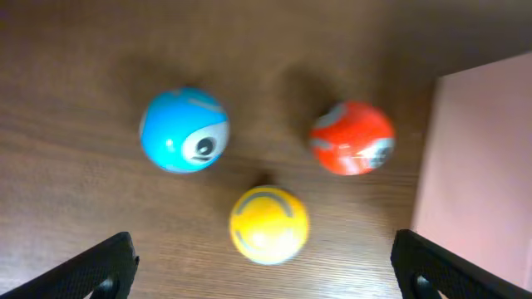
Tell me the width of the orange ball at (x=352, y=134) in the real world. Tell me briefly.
6.0 centimeters or so.
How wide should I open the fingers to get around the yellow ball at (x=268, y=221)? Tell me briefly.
I'd put it at 5.7 centimeters.
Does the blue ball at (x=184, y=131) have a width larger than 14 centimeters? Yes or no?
no
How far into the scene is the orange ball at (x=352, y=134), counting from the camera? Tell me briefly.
Roughly 19.5 centimeters from the viewpoint.
